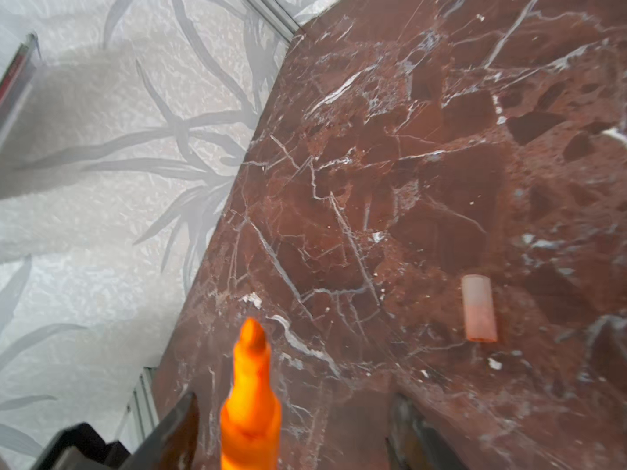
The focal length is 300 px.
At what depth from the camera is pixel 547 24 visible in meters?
0.232

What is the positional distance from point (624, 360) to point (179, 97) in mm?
634

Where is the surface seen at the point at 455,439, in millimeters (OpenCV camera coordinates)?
(82, 112, 180)

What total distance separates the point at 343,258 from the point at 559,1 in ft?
0.789

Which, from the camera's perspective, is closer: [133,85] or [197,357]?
[197,357]

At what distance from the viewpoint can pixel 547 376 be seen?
0.163 metres

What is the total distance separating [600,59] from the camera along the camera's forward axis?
0.658ft

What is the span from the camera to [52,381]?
48.3 cm

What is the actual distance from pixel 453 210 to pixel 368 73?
0.725 feet

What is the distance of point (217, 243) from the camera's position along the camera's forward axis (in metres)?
0.520

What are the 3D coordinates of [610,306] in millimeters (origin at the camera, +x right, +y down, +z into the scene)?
(144, 33, 157)

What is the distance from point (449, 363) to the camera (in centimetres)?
19.7

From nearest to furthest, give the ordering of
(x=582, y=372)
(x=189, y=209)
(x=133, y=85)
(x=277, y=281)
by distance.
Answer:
(x=582, y=372) < (x=277, y=281) < (x=133, y=85) < (x=189, y=209)

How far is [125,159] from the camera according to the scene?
503mm

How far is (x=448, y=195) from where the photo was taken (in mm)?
238

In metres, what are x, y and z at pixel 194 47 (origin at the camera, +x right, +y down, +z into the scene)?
(-0.228, -0.332, 0.545)

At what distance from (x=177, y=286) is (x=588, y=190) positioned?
0.609 meters

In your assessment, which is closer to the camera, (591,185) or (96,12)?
(591,185)

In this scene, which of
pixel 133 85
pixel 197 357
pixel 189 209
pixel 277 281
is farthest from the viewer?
pixel 189 209

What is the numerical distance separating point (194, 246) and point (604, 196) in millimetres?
590

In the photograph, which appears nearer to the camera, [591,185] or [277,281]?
[591,185]

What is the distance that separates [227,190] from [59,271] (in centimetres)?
32.8

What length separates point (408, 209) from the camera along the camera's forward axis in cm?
26.0
